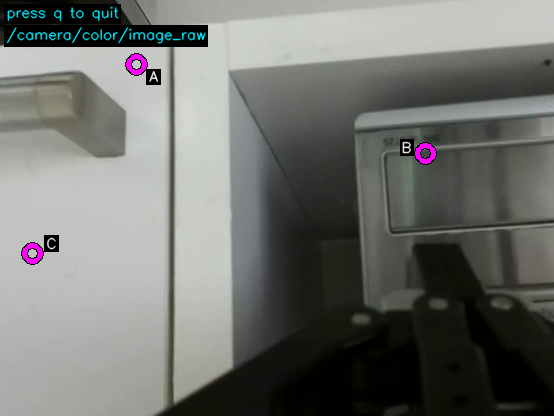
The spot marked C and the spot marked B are fourteen centimetres apart.
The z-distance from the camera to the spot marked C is nineteen centimetres.
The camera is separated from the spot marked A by twenty centimetres.
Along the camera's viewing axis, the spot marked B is nineteen centimetres out.
